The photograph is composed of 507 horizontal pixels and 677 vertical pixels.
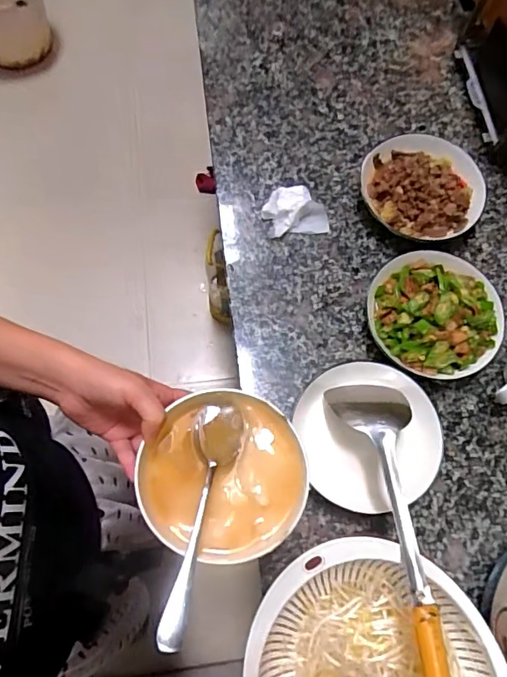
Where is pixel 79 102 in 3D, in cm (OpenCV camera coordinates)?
(-61.8, -84.2, 176.9)

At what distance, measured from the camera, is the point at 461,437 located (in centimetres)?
61.6

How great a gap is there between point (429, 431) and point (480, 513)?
0.382 ft

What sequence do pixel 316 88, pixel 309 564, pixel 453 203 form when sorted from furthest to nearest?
1. pixel 316 88
2. pixel 453 203
3. pixel 309 564

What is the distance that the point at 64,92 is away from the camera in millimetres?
1758

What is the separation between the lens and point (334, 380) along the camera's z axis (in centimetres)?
61.0

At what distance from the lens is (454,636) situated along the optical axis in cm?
49.4

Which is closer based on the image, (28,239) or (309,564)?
(309,564)

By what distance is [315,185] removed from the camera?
72.9 centimetres

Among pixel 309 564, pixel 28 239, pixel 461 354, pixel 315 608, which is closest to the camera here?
pixel 309 564

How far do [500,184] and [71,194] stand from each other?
1.477 m

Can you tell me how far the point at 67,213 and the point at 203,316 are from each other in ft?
2.262

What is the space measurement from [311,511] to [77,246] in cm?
142.7

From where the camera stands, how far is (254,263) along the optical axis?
2.249 feet

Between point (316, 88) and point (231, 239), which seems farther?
point (316, 88)

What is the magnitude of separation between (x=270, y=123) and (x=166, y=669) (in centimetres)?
117.5

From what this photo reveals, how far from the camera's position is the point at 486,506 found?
590 millimetres

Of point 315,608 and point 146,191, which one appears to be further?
point 146,191

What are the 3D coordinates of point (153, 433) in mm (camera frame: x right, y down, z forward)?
(-80, 77, 402)

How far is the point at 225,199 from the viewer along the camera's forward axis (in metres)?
0.716

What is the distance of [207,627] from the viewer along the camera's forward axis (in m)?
1.166

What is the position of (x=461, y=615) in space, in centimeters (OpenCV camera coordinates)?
(20.5, 27.2, 48.8)

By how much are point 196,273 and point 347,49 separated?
2.757 ft
